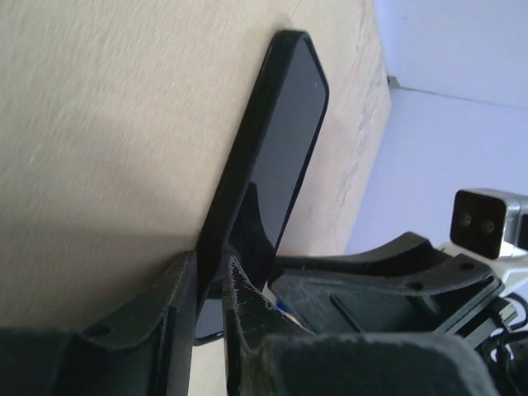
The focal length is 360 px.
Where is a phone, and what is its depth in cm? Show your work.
Pixel: (256, 191)
Edge pixels: (203, 342), (310, 40)
Span in the image = √((310 - 203)² + (342 - 40)²) = 320 px
Physical span ≈ 15.1 cm
Distance = focal length · physical span / span in the image = 360 · 15.1 / 320 = 17.0 cm
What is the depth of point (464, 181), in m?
0.569
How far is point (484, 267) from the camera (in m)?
0.197
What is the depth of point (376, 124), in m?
0.486
